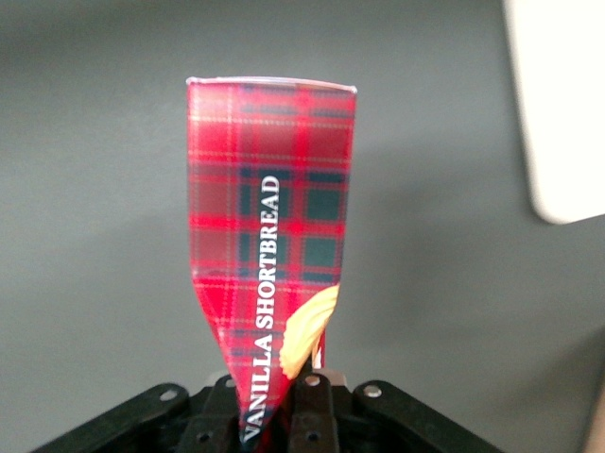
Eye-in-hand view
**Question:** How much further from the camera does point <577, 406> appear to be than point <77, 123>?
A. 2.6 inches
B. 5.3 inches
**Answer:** A

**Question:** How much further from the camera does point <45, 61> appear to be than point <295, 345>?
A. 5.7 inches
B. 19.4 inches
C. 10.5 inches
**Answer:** C

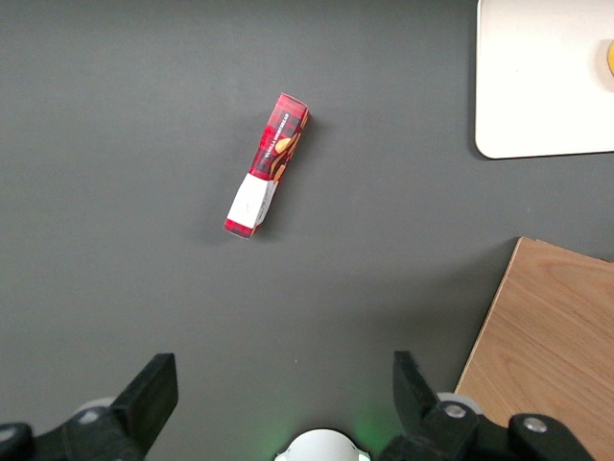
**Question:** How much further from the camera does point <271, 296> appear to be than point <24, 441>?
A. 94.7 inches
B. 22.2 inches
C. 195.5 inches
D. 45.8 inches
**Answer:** B

